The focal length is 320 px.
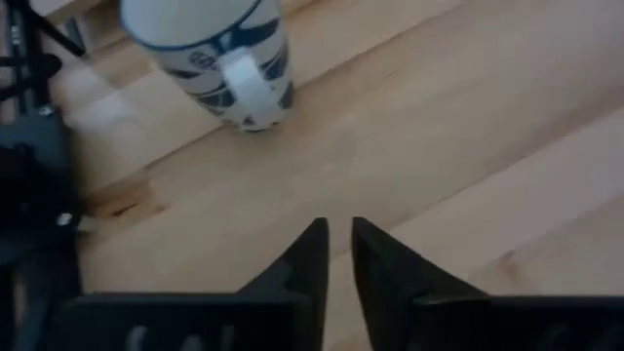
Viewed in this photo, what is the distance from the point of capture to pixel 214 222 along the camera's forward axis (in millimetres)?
237

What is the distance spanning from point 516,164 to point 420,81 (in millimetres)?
93

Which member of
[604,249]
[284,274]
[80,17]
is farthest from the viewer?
[80,17]

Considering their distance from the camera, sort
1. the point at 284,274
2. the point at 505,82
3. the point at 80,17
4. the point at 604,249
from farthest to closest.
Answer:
the point at 80,17
the point at 505,82
the point at 604,249
the point at 284,274

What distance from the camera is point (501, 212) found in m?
0.207

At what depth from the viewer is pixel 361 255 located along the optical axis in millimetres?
89

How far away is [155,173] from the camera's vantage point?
0.854 ft

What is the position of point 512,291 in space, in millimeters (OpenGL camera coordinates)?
(121, -69, -191)

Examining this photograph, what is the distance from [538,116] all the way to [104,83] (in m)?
0.376

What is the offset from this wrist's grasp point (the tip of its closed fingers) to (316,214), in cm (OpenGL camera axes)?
(-0.9, -0.7, -11.7)

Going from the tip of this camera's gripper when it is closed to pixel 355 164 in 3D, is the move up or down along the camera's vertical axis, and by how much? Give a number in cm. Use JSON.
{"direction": "up", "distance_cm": 3.0}

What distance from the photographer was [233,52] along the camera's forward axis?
163 millimetres

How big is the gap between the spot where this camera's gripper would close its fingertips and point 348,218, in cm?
11.4

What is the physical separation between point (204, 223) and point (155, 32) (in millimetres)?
132

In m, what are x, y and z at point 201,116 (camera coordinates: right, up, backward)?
(-0.097, 0.053, -0.272)

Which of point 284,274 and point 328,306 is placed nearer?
point 284,274

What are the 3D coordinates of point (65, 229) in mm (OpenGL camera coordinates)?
(-179, -37, -225)

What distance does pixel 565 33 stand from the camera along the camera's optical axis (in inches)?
9.54

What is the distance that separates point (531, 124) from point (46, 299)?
0.360 meters

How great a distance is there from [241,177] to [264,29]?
11.5cm

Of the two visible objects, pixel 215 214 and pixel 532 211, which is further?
pixel 215 214

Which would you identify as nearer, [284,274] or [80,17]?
[284,274]

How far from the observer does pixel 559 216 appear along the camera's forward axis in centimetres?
20.0

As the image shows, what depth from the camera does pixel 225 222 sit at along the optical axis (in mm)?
236

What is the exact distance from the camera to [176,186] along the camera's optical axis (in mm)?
253

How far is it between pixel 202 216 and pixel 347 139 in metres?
0.125

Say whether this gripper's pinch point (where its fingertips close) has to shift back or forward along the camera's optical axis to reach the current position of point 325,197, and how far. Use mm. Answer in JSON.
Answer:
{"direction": "forward", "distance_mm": 121}
